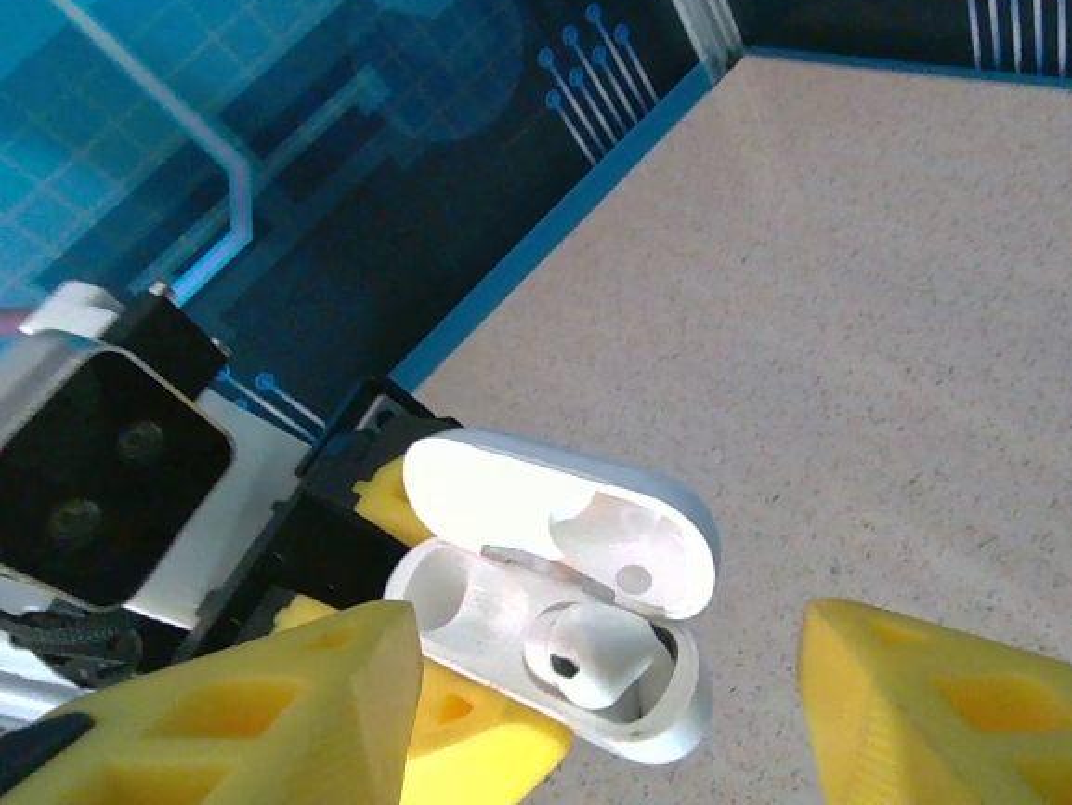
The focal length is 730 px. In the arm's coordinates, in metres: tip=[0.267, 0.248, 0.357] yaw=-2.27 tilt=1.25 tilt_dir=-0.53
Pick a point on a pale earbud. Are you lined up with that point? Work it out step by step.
Pale earbud: at (588, 651)
Going straight down, the gripper lands at: (686, 698)
Gap right in the image ≈ -0.012 m
Gap up in the image ≈ 0.006 m
Image right, in the arm's axes = (cos(yaw), sin(yaw)) = (cos(-2.27), sin(-2.27)) = (-0.644, -0.765)
Image up, in the arm's axes = (-sin(yaw), cos(yaw)) = (0.765, -0.644)
Move = gap right × image right + gap up × image up = -0.012 × (-0.644, -0.765) + 0.006 × (0.765, -0.644) = (0.012, 0.005) m
Target = tip + move = (0.267, 0.248) + (0.012, 0.005) = (0.279, 0.253) m
Length of the move = √(0.012² + 0.005²) = 0.013 m
Lined up (within 0.02 m)? 0.013 < 0.02, so yes
